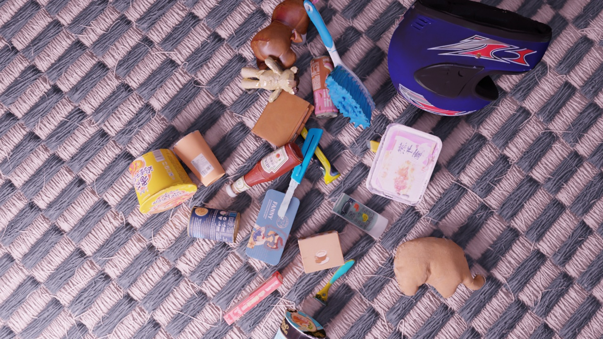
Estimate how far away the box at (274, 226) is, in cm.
103.5
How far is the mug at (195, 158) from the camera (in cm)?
104.6
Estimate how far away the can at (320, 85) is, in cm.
106.6
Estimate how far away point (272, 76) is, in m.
0.990
